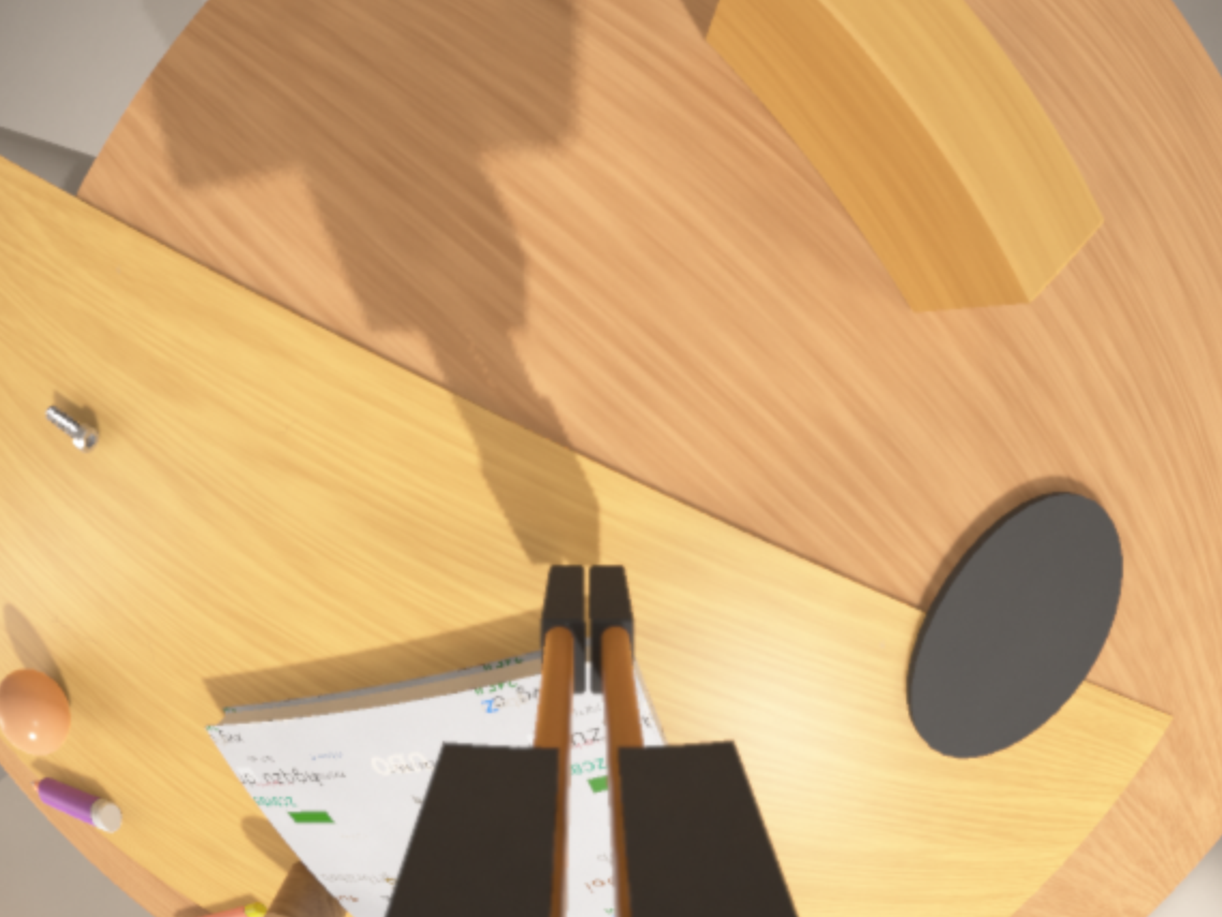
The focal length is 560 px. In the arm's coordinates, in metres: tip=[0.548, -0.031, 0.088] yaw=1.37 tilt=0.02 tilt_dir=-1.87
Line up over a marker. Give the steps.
Marker: at (99, 804)
Spot straight below the gripper: (588, 576)
Gap right in the image ≈ -0.244 m
Gap up in the image ≈ -0.151 m
Image right, in the arm's axes = (cos(yaw), sin(yaw)) = (cos(1.37), sin(1.37)) = (0.199, 0.980)
Image up, in the arm's axes = (-sin(yaw), cos(yaw)) = (-0.980, 0.199)
Move = gap right * image right + gap up * image up = -0.244 * (0.199, 0.980) + (-0.151) * (-0.980, 0.199) = (0.099, -0.269) m
Target = tip + move = (0.548, -0.031) + (0.099, -0.269) = (0.647, -0.300) m
Length of the move = sqrt(0.099^2 + (-0.269)^2) = 0.287 m
Lined up to begin with (within 0.02 m)? 0.287 >= 0.02, so no
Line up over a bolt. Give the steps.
Bolt: at (71, 426)
Spot straight below the gripper: (588, 576)
Gap right in the image ≈ -0.173 m
Gap up in the image ≈ 0.038 m
Image right, in the arm's axes = (cos(yaw), sin(yaw)) = (cos(1.37), sin(1.37)) = (0.199, 0.980)
Image up, in the arm's axes = (-sin(yaw), cos(yaw)) = (-0.980, 0.199)
Move = gap right * image right + gap up * image up = -0.173 * (0.199, 0.980) + 0.038 * (-0.980, 0.199) = (-0.072, -0.162) m
Target = tip + move = (0.548, -0.031) + (-0.072, -0.162) = (0.476, -0.193) m
Length of the move = sqrt((-0.072)^2 + (-0.162)^2) = 0.177 m
Lined up to begin with (within 0.02 m)? 0.177 >= 0.02, so no
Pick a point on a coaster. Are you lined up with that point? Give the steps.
Coaster: at (1014, 626)
Spot straight below the gripper: (588, 576)
Gap right in the image ≈ 0.138 m
Gap up in the image ≈ -0.027 m
Image right, in the arm's axes = (cos(yaw), sin(yaw)) = (cos(1.37), sin(1.37)) = (0.199, 0.980)
Image up, in the arm's axes = (-sin(yaw), cos(yaw)) = (-0.980, 0.199)
Move = gap right * image right + gap up * image up = 0.138 * (0.199, 0.980) + (-0.027) * (-0.980, 0.199) = (0.054, 0.130) m
Target = tip + move = (0.548, -0.031) + (0.054, 0.130) = (0.602, 0.099) m
Length of the move = sqrt(0.054^2 + 0.130^2) = 0.141 m
Lined up (within 0.02 m)? 0.141 >= 0.02, so no
